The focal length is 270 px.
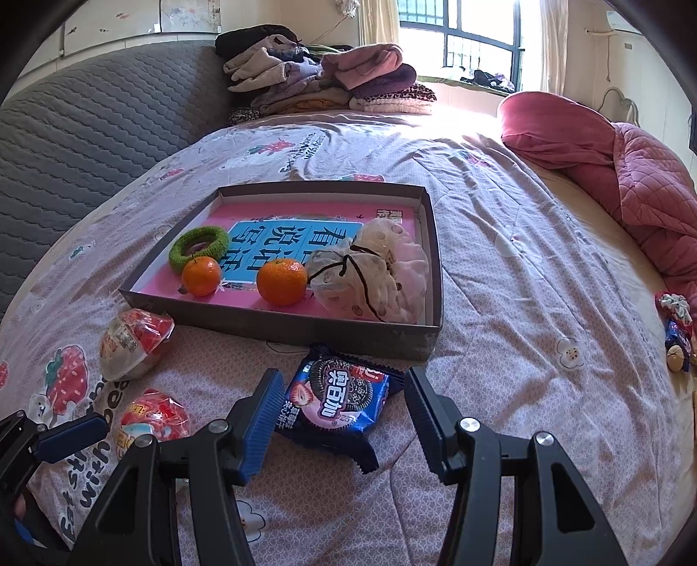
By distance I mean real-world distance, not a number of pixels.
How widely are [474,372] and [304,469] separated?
0.421 ft

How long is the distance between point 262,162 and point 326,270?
1.355ft

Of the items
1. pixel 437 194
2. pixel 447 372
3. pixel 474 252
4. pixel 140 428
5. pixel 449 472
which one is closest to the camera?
pixel 449 472

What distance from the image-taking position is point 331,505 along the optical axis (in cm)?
11.6

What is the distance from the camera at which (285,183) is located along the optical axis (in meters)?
0.336

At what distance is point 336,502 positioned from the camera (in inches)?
4.62

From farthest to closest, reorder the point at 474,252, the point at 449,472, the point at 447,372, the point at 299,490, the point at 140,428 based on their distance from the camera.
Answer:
1. the point at 474,252
2. the point at 447,372
3. the point at 299,490
4. the point at 140,428
5. the point at 449,472

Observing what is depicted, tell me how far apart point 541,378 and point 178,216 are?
1.584 ft

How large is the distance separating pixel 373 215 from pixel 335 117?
0.624 meters

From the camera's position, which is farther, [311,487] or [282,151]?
[282,151]

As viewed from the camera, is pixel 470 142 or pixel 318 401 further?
pixel 470 142

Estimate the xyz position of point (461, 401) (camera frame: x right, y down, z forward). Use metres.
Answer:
(0.075, 0.063, 0.154)

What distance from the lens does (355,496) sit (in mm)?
119

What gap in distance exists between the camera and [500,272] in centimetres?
23.7

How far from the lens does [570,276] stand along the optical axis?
0.710ft

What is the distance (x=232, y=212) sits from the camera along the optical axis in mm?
342

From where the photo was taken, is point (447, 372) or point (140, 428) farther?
point (447, 372)

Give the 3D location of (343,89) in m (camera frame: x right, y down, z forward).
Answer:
(-0.010, -0.975, 0.923)

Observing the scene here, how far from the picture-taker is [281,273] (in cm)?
19.8

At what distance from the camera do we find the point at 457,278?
0.234 meters

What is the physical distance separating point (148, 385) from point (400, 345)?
194 millimetres

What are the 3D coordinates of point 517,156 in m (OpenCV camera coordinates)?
(0.473, -0.409, 0.538)

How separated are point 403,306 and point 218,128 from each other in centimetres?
132.1
